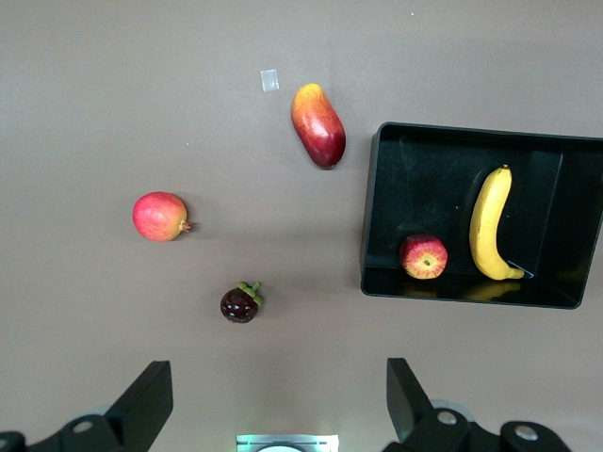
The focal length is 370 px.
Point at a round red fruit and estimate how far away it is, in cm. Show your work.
Location: (160, 215)
Edges: (134, 225), (186, 208)
Size in the image = √((186 − 134)² + (225 − 208)²) = 55 px
Actual size ≈ 7.9 cm
Distance = focal length × actual size / size in the image = 370 × 7.9 / 55 = 53.1 cm
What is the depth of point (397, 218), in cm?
59.9
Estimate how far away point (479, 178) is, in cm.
58.0
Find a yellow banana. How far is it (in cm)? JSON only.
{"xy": [494, 227], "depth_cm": 56.2}
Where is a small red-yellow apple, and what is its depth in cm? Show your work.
Location: (423, 255)
Edges: (399, 257), (448, 257)
Size in the image = 448 − 399 = 49 px
Actual size ≈ 7.2 cm
Distance = focal length × actual size / size in the image = 370 × 7.2 / 49 = 54.4 cm
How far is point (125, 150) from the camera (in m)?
0.580
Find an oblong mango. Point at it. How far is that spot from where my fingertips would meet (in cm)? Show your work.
Where the fingertips would meet: at (281, 368), depth ≈ 16.4 cm
Oblong mango: at (319, 125), depth ≈ 51.6 cm
Forward = object depth − fingertip depth = 51.6 − 16.4 = 35.2 cm
Right of the fingertips ≈ 3.2 cm
Down from the fingertips ≈ -21.0 cm
Total distance = √(forward² + right² + down²) = √(35.2² + 3.2² + (-21.0)²) = 41.1 cm
